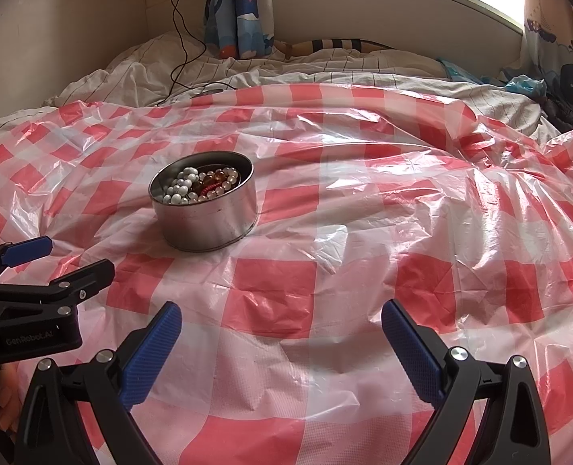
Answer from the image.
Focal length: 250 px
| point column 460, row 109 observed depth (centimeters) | 33.1 |
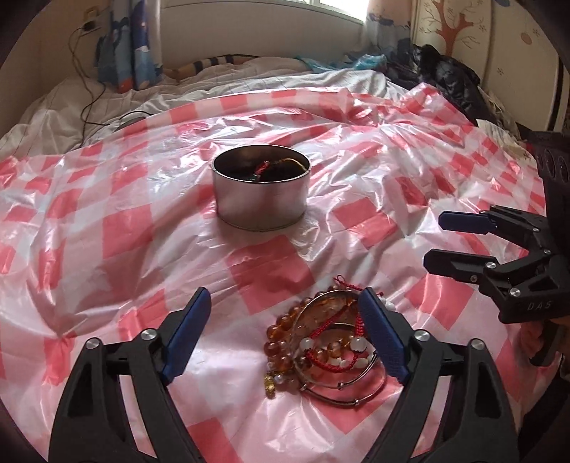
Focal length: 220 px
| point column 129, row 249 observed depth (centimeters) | 16.3 |
